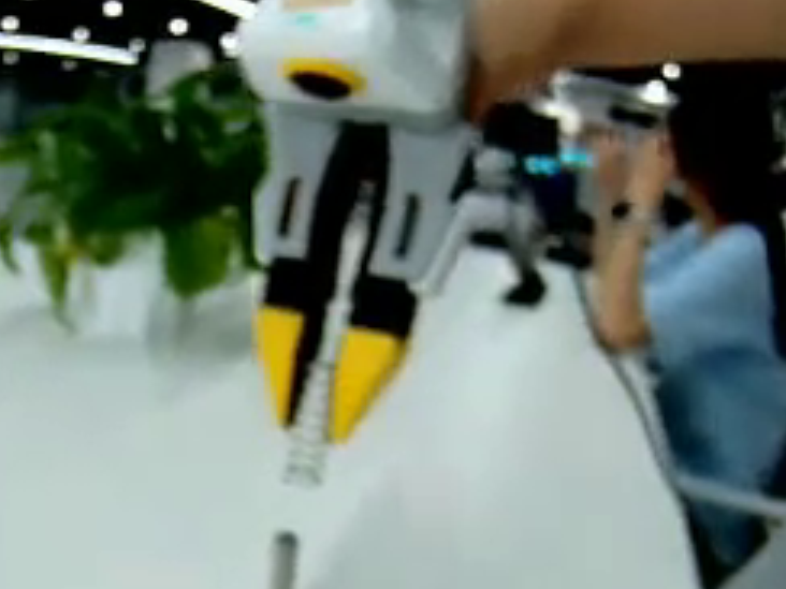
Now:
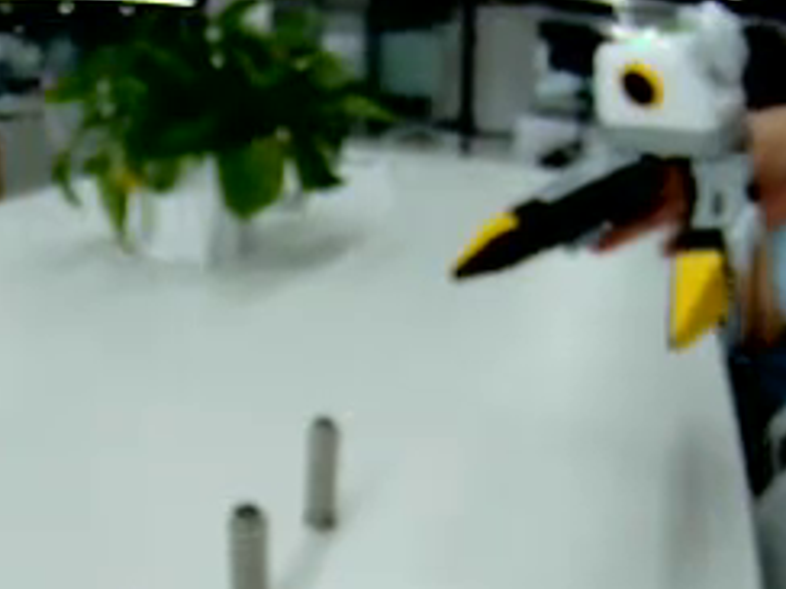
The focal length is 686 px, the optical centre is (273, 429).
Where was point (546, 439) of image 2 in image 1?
[497, 543]
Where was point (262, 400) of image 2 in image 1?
[209, 499]
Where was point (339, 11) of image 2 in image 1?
hidden
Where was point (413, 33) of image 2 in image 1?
hidden
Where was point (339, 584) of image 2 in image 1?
out of view
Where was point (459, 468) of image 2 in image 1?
[413, 576]
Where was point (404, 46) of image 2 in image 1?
hidden
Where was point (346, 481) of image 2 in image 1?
out of view
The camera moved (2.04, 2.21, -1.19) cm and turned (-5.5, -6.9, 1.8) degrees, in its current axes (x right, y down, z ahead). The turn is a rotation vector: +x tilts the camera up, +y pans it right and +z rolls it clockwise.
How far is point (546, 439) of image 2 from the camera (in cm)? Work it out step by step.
Match in image 1: (497, 543)
Lens distortion: too large to triangulate
Depth by eye ≈ 41.4 cm
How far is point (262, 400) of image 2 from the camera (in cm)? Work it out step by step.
Match in image 1: (209, 499)
Lens distortion: small
Without the rotation = (209, 499) rotated by (5.5, 6.9, -1.8) degrees = (293, 433)
Shift in y = 433 − 400 = 33 px
Pixels from centre = 433 − 429 = 4 px
Depth = (focal length × move down − pixels from centre × move ahead) ÷ shift = (686 × 2.21 − 4 × (-1.19)) ÷ 33 = (1516.06 − (-4.76)) ÷ 33 = 1520.82 ÷ 33 = 46.1 cm
